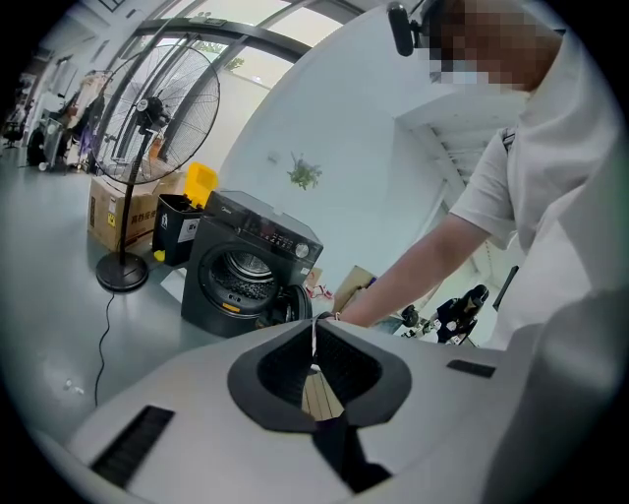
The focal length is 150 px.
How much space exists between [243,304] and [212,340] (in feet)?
1.121

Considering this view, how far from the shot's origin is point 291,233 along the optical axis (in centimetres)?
64.7

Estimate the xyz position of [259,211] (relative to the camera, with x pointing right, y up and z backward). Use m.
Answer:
(-0.261, 0.182, -0.667)

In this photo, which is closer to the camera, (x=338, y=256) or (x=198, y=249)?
(x=198, y=249)

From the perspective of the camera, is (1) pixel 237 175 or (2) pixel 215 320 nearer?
(2) pixel 215 320

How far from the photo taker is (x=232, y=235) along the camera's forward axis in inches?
23.65

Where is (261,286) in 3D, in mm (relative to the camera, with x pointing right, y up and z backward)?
(-366, -256, -974)

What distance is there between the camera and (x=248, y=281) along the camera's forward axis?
0.978m

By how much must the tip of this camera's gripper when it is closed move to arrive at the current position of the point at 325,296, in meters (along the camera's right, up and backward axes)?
(0.091, -0.388, -1.247)

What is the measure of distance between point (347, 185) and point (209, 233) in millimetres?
1194

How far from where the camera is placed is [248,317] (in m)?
0.781

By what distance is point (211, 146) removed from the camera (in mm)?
1154

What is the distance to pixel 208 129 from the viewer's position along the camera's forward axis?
1093 millimetres

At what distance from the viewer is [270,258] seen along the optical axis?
67.0cm

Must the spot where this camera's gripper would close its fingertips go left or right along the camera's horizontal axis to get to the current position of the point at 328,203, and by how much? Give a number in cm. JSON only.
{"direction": "right", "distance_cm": 11.7}

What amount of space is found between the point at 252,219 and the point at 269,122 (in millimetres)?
1078

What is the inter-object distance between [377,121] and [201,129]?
71.40 inches

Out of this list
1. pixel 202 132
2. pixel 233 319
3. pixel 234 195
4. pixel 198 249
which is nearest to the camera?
pixel 198 249

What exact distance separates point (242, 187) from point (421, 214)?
1.996 meters

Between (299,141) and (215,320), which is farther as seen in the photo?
(299,141)

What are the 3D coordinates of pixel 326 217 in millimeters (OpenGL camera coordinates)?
(109, 310, -1388)

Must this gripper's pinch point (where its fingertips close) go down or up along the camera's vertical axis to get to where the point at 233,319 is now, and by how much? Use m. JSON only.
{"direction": "down", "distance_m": 0.355}

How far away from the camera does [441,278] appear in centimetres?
22.7

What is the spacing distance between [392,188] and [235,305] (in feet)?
5.666

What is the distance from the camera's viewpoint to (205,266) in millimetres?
643

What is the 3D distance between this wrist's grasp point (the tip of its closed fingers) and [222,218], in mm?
643

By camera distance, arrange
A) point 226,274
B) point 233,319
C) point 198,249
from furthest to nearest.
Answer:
point 226,274, point 233,319, point 198,249
